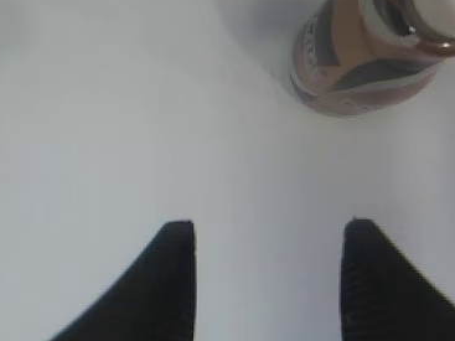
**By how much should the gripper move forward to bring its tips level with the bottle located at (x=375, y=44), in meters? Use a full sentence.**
Only counting the approach direction, the bottle located at (x=375, y=44) is forward of the fingertip plane by 0.122 m.

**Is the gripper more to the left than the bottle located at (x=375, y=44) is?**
Yes

